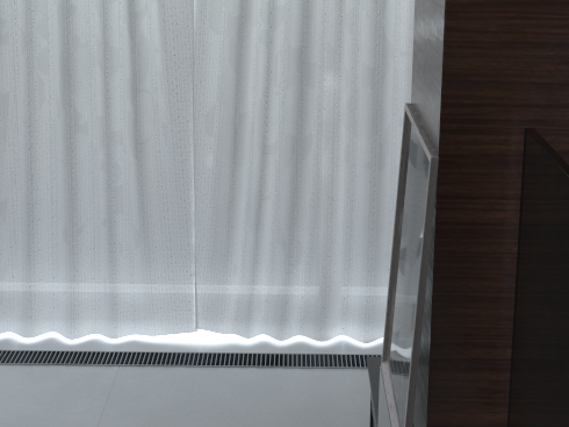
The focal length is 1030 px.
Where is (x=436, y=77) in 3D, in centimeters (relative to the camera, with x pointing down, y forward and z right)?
(-28, 209, 31)

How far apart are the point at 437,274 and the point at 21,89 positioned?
2135mm

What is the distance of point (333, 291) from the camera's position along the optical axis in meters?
3.96

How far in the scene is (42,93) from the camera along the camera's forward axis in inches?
148

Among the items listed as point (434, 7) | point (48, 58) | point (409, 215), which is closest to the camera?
point (434, 7)

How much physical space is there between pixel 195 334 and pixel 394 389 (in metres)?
1.68

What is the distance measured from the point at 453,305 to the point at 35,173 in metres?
2.12

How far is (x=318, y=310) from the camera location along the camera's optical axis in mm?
3980

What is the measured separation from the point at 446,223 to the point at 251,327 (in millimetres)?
2000

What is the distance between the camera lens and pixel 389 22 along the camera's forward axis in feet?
12.0

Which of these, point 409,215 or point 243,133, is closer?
point 409,215

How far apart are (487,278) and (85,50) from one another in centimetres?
207

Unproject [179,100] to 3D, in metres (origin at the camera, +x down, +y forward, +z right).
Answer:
(-0.41, 3.74, -0.38)

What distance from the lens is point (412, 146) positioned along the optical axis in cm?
241

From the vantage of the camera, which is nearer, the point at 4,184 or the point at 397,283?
the point at 397,283

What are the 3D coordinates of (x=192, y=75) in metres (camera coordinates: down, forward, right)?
(-0.50, 3.71, -0.34)

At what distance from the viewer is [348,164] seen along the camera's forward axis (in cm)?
385

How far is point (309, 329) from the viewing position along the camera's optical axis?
4030 millimetres

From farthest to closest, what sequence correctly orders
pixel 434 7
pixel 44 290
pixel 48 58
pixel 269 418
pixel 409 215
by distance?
pixel 44 290, pixel 48 58, pixel 269 418, pixel 409 215, pixel 434 7

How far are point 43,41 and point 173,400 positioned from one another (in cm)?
135

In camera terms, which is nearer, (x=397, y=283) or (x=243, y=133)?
(x=397, y=283)

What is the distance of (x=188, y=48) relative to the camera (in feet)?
12.1

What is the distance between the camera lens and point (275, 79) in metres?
3.73
